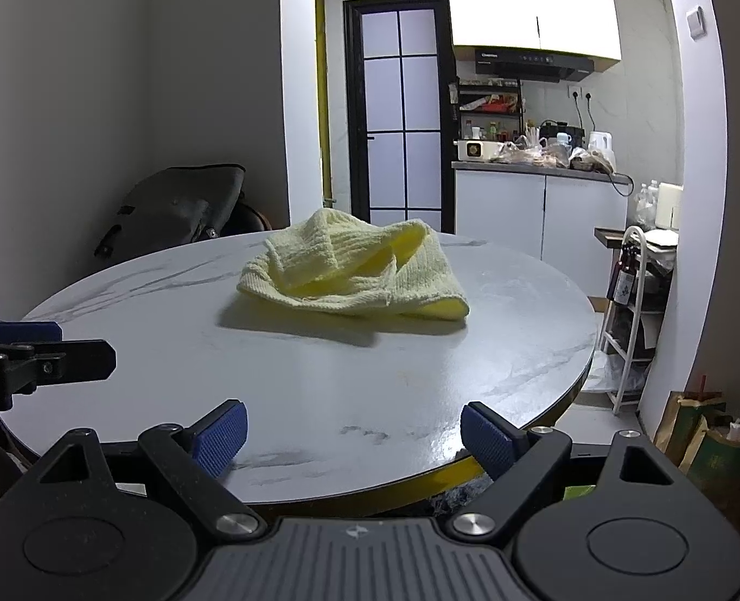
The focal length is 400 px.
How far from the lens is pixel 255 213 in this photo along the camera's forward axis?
3.195ft

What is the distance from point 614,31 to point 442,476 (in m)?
2.501

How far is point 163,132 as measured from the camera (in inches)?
40.36

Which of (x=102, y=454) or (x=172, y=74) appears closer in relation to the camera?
(x=102, y=454)

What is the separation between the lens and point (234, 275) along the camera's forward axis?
16.12 inches

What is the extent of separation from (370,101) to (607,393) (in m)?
2.252

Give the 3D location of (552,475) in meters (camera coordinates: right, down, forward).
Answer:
(0.039, 0.036, 0.073)

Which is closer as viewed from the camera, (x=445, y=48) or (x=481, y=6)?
(x=481, y=6)

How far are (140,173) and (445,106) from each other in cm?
196.9

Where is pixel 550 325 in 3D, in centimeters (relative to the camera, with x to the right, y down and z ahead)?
(13.0, 1.7, 26.8)

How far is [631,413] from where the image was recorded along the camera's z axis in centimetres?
120.6

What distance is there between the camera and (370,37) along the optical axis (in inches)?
91.72

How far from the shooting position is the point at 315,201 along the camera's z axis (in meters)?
1.199

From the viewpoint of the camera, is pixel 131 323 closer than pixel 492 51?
Yes

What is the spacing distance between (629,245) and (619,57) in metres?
1.345

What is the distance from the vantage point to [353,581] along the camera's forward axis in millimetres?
44

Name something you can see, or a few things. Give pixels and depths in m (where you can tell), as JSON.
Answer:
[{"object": "dark bag", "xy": [172, 212], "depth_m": 0.857}, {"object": "black-framed glass door", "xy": [400, 112]}]

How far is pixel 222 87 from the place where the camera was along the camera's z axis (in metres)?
0.941
